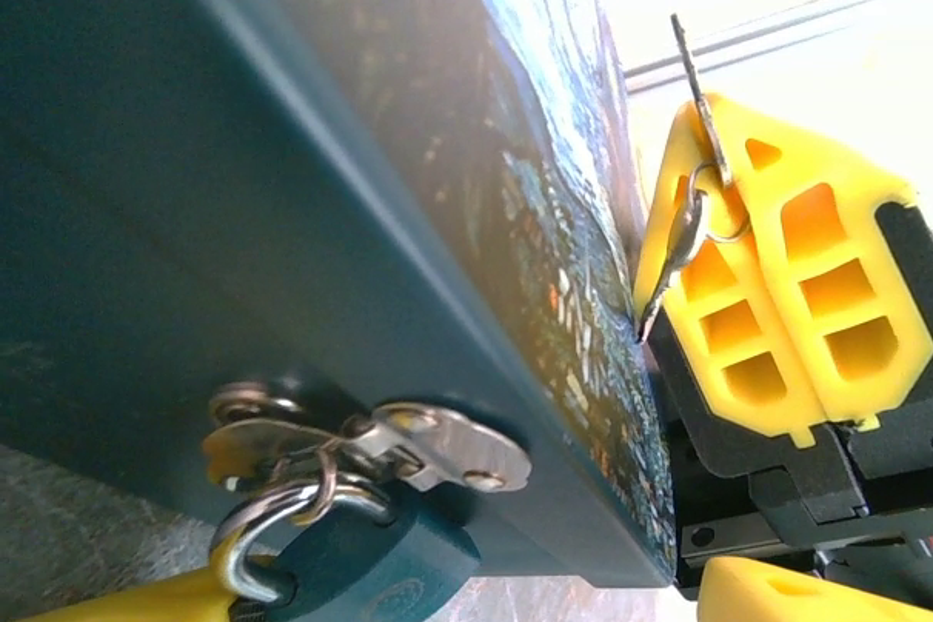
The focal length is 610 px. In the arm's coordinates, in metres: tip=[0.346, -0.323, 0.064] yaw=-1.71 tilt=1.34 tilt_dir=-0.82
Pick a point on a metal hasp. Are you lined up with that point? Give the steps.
Metal hasp: at (424, 450)
Where the gripper would land if it went straight down: (492, 585)
Offset right in the image: about -0.039 m
Offset up in the image: about 0.011 m
Image right, in the arm's axes = (cos(yaw), sin(yaw)) = (cos(-1.71), sin(-1.71)) = (-0.139, -0.990)
Image up, in the arm's axes = (-sin(yaw), cos(yaw)) = (0.990, -0.139)
Move = offset right * image right + offset up * image up = -0.039 * (-0.139, -0.990) + 0.011 * (0.990, -0.139) = (0.016, 0.037) m
Goal = tip + move = (0.346, -0.323) + (0.016, 0.037) = (0.362, -0.286) m
Length of the move = sqrt(0.016^2 + 0.037^2) = 0.040 m
Lined up (within 0.02 m)? 0.040 >= 0.02, so no
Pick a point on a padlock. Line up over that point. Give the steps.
Padlock: at (370, 576)
Where the gripper would land if it went straight down: (492, 585)
Offset right in the image: about -0.021 m
Offset up in the image: about 0.000 m
Image right, in the arm's axes = (cos(yaw), sin(yaw)) = (cos(-1.71), sin(-1.71)) = (-0.139, -0.990)
Image up, in the arm's axes = (-sin(yaw), cos(yaw)) = (0.990, -0.139)
Move = offset right * image right + offset up * image up = -0.021 * (-0.139, -0.990) + 0.000 * (0.990, -0.139) = (0.003, 0.021) m
Goal = tip + move = (0.346, -0.323) + (0.003, 0.021) = (0.349, -0.302) m
Length of the move = sqrt(0.003^2 + 0.021^2) = 0.021 m
Lined up before moving (within 0.02 m)? 0.021 >= 0.02, so no
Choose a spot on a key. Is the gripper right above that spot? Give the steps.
Key: at (673, 260)
Where the gripper would land if it went straight down: (492, 585)
Offset right in the image: about 0.007 m
Offset up in the image: about 0.054 m
Image right, in the arm's axes = (cos(yaw), sin(yaw)) = (cos(-1.71), sin(-1.71)) = (-0.139, -0.990)
Image up, in the arm's axes = (-sin(yaw), cos(yaw)) = (0.990, -0.139)
Move = offset right * image right + offset up * image up = 0.007 * (-0.139, -0.990) + 0.054 * (0.990, -0.139) = (0.052, -0.014) m
Goal = tip + move = (0.346, -0.323) + (0.052, -0.014) = (0.398, -0.337) m
Length of the move = sqrt(0.052^2 + (-0.014)^2) = 0.054 m
Lined up (within 0.02 m)? 0.054 >= 0.02, so no
